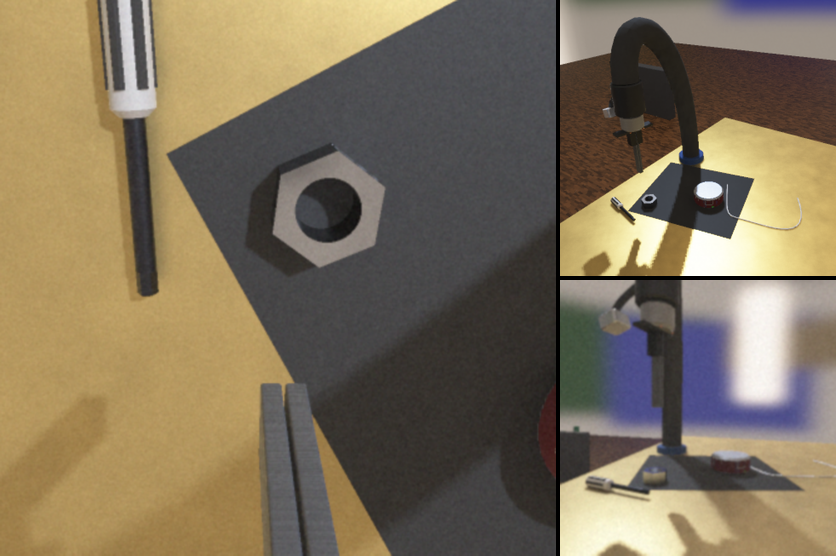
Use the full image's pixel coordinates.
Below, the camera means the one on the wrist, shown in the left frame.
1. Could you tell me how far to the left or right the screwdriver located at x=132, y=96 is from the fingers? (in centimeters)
4.7 cm to the left
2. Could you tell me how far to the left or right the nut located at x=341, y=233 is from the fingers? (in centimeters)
3.0 cm to the right
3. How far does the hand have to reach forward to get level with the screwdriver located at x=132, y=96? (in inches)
about 4.5 in
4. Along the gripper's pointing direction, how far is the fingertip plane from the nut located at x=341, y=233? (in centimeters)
about 12.0 cm
